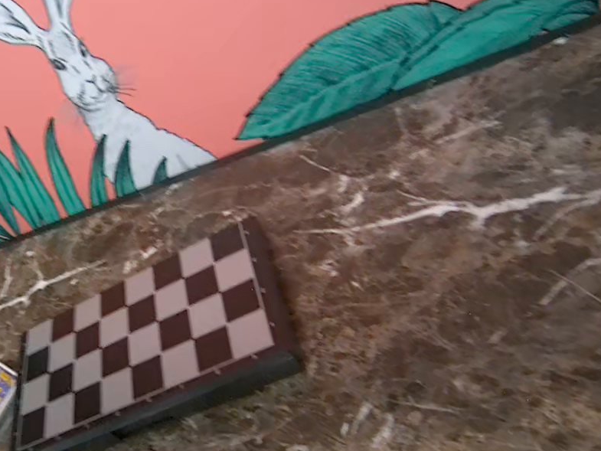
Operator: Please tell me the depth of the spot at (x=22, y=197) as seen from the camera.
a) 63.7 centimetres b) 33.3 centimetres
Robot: a
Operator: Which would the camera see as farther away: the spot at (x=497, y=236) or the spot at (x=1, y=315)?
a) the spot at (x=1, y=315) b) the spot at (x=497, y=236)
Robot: a
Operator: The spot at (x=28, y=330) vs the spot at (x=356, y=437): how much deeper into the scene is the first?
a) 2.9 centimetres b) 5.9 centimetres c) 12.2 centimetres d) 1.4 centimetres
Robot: c
